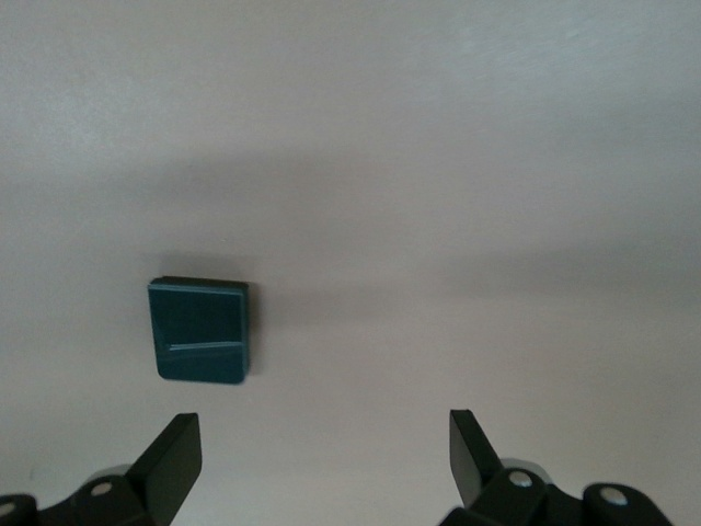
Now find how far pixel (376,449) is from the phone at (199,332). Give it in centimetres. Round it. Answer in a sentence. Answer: Measured point to point, the phone at (199,332) and pixel (376,449) are 18 cm apart.
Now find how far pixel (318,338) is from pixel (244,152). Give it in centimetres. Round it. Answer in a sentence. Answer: Measured point to point, pixel (244,152) and pixel (318,338) are 15 cm apart.
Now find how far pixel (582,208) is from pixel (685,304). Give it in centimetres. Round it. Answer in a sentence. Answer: Measured point to point, pixel (685,304) and pixel (582,208) are 11 cm apart.
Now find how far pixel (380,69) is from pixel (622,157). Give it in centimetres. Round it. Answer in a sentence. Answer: Measured point to point, pixel (622,157) and pixel (380,69) are 17 cm apart.
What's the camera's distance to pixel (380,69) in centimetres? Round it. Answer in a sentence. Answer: Pixel (380,69) has a depth from the camera of 27 cm.
